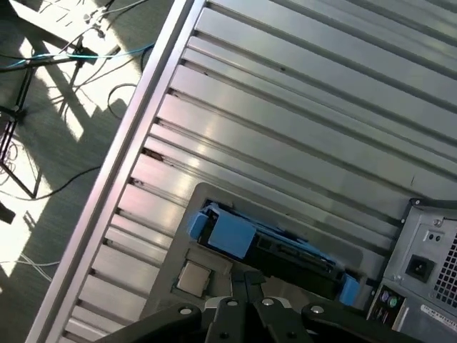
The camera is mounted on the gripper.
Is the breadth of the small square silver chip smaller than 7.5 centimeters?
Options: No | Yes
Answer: Yes
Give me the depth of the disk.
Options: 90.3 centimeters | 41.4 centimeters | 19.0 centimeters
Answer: 19.0 centimeters
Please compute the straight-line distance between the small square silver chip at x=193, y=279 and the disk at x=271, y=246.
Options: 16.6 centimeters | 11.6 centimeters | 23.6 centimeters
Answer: 16.6 centimeters
